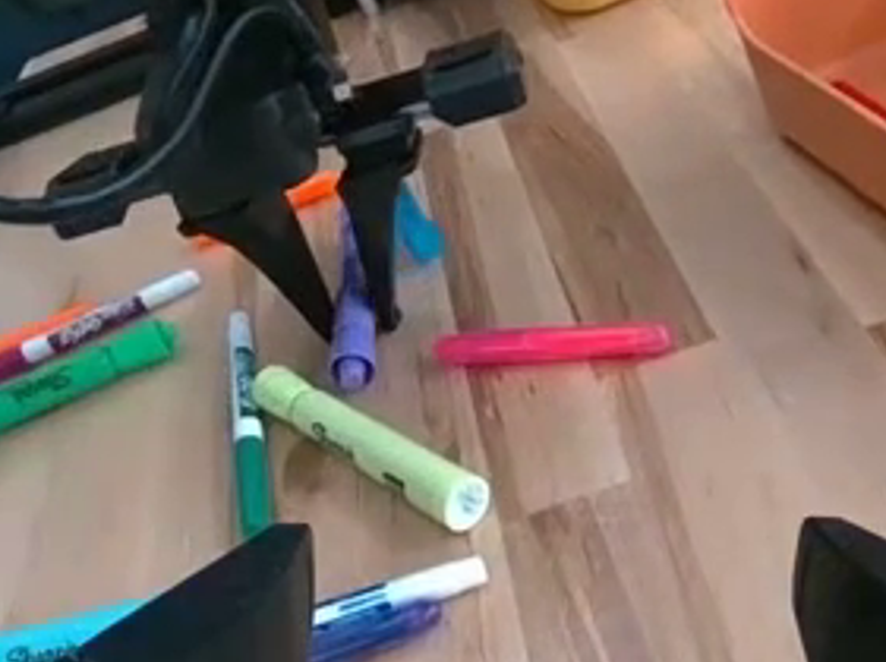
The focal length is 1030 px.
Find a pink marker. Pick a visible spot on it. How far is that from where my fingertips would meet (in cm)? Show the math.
Where the fingertips would meet: at (570, 560), depth ≈ 10.9 cm
Pink marker: at (553, 342), depth ≈ 36.8 cm
Ahead = object depth - fingertip depth = 36.8 - 10.9 = 25.9 cm
Right of the fingertips ≈ 1.9 cm
Down from the fingertips ≈ -3.4 cm
Total distance = sqrt(ahead^2 + right^2 + down^2) = sqrt(25.9^2 + 1.9^2 + (-3.4)^2) = 26.2 cm
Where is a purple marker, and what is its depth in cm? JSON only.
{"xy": [348, 316], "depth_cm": 40.8}
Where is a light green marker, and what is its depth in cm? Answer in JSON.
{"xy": [446, 493], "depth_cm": 32.1}
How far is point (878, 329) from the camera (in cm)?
33.4
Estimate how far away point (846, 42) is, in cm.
43.7
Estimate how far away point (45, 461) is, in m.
0.431
